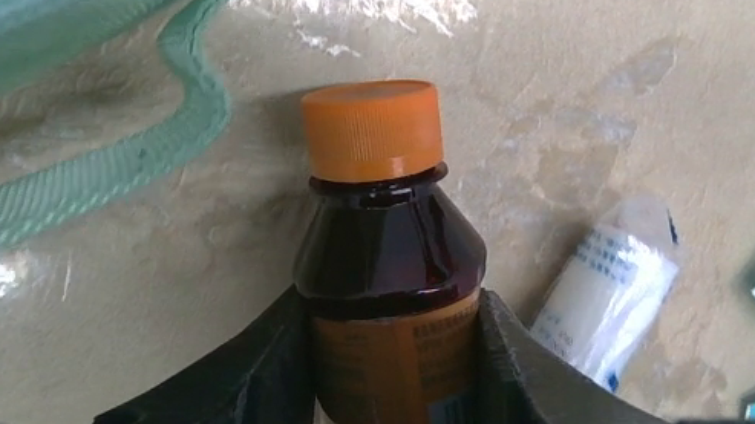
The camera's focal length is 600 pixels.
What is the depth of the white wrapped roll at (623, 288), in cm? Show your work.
Actual size ≈ 2.9 cm
Edge pixels: (568, 258), (659, 308)
Size in pixels = √((659 - 568)² + (308 - 258)²) = 104 px
Depth = focal length × actual size / size in pixels = 600 × 2.9 / 104 = 16.7 cm
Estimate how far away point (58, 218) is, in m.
0.126
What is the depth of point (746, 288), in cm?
23.1
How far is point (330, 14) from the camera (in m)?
0.143
